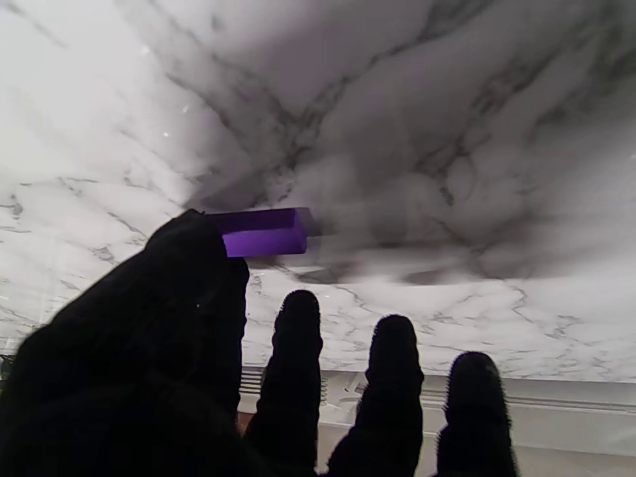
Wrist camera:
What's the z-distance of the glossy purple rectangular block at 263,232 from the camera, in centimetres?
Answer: 10.7 cm
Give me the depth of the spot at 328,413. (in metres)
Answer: 0.496 m
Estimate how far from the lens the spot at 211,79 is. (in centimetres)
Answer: 6.9 cm
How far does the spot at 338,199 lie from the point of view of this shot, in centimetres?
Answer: 10.7 cm
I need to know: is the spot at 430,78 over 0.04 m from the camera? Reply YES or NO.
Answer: YES
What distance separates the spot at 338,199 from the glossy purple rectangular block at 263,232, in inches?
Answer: 1.0 in
